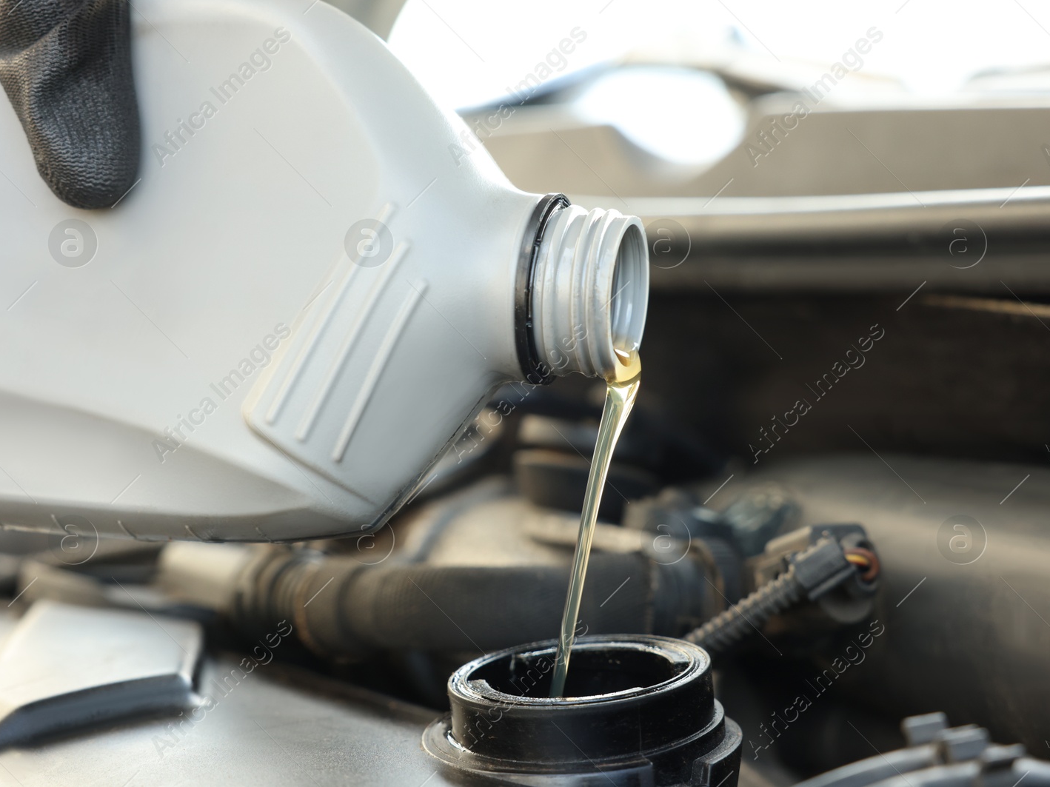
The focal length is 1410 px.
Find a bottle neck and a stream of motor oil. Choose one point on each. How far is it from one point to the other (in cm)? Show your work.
Bottle neck: pixel (586, 291), depth ~ 32.8 cm
Stream of motor oil: pixel (592, 500), depth ~ 35.7 cm
Gap across the image ~ 5.1 cm
Depth gap = 35.7 - 32.8 = 2.9 cm
Total distance = sqrt(gap across the image**2 + depth gap**2) = sqrt(5.1**2 + 2.9**2) = 5.9 cm
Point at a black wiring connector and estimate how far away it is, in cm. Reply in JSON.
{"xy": [780, 594], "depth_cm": 37.9}
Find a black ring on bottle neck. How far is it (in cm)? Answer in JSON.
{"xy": [526, 291], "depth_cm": 33.6}
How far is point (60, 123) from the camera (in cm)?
34.4
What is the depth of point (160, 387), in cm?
34.1
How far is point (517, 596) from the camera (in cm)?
40.9
